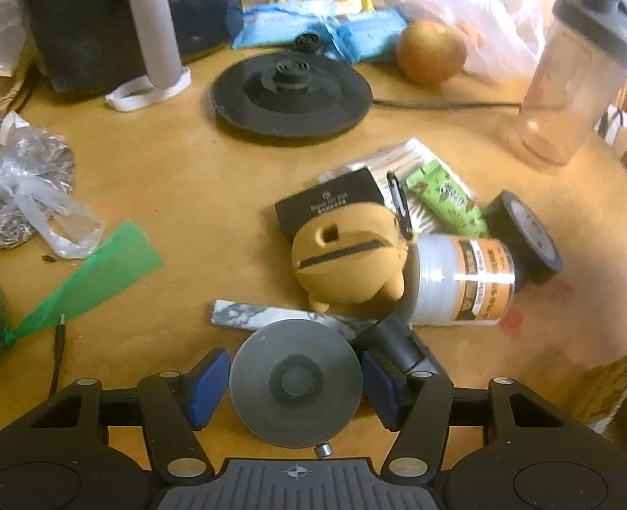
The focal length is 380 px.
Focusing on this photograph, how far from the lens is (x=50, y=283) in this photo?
206 millimetres

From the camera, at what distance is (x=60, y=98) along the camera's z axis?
0.322 meters

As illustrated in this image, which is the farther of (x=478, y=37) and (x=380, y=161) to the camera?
(x=478, y=37)

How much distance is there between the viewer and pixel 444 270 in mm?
178

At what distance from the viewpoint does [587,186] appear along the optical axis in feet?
0.984

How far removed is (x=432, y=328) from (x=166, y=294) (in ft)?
0.526

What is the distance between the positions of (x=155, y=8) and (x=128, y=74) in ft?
0.325

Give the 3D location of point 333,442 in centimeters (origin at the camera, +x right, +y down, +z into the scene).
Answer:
(1.1, 9.5, 17.4)

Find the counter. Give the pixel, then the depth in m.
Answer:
(179, 196), 0.250 m

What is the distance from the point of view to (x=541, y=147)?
286 mm

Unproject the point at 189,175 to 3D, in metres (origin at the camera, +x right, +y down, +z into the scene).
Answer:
(-0.091, -0.060, 0.262)

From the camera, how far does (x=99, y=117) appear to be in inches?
11.81

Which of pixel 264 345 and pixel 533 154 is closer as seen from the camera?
pixel 264 345

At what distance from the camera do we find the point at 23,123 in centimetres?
29.5

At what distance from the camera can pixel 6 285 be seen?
0.661 feet

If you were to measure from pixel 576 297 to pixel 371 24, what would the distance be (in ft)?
1.089

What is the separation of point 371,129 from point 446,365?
199 mm

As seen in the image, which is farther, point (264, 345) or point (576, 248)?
point (576, 248)
